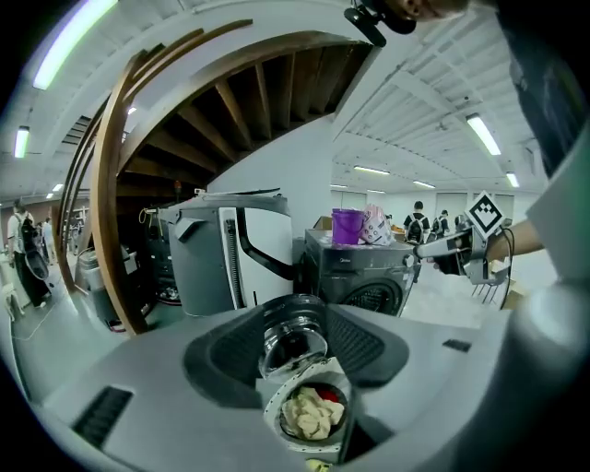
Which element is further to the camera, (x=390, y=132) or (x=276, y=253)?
(x=390, y=132)

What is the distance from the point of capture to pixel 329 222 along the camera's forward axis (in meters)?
1.500

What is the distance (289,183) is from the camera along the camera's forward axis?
183.3 centimetres

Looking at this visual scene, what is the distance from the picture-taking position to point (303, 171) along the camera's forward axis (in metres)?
1.825

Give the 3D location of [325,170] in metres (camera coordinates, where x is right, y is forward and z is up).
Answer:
(0.461, 1.883, 0.979)

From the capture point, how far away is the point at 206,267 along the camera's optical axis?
0.587 meters

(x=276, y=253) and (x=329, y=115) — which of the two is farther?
(x=329, y=115)

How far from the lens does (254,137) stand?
1.529m

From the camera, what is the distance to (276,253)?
69.9 centimetres

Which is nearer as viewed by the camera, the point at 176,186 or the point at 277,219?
the point at 277,219

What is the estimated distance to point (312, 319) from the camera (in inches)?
19.53

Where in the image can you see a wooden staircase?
(115, 185)

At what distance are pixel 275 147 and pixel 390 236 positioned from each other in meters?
1.756

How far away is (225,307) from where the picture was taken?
636 mm

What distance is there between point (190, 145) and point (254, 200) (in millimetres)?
1057

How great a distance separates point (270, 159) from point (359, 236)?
158.6cm

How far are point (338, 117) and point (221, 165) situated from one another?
5.720ft

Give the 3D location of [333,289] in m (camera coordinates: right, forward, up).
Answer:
(0.181, 0.610, -0.246)
